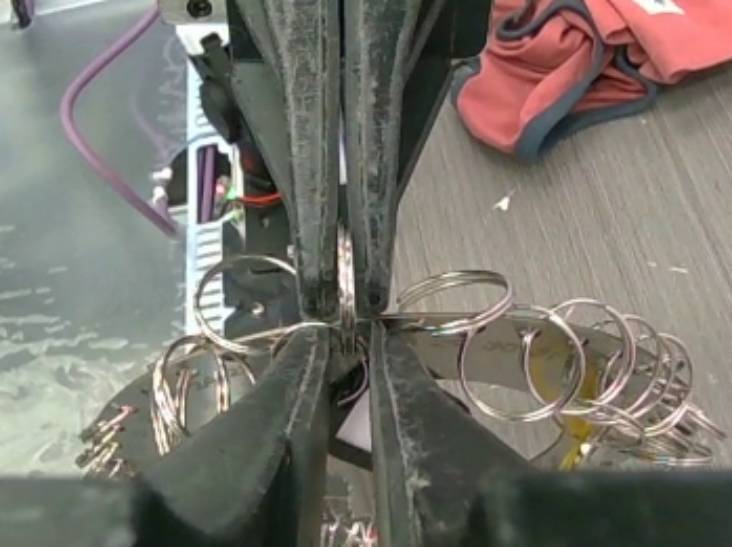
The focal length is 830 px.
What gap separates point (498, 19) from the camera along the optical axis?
0.641 meters

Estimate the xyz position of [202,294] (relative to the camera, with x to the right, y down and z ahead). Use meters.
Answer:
(-0.116, 0.015, 0.587)

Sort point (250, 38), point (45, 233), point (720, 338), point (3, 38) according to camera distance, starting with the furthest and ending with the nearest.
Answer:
1. point (3, 38)
2. point (45, 233)
3. point (720, 338)
4. point (250, 38)

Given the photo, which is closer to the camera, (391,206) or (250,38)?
(391,206)

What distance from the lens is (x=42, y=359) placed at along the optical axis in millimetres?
586

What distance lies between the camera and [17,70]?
2.499ft

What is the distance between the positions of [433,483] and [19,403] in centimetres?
55.4

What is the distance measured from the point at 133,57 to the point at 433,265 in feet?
1.183

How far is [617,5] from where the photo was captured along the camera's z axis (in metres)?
0.589

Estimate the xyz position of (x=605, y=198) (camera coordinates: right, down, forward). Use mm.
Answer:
(170, -54, 585)

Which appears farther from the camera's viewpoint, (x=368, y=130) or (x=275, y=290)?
(x=275, y=290)

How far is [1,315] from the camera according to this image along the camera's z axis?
613 mm

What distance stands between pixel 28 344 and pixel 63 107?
0.199m

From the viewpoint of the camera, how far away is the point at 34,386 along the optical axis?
1.889ft

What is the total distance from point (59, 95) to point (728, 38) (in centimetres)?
55.7

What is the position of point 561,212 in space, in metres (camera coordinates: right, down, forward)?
(0.138, -0.043, 0.584)

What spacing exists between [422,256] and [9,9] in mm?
521

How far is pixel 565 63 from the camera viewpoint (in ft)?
1.985

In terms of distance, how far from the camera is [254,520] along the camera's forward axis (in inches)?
2.48

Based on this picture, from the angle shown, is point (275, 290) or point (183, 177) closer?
point (275, 290)

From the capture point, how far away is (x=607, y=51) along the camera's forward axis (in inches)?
23.57

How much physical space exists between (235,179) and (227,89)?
138 mm

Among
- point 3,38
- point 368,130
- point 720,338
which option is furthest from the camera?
point 3,38
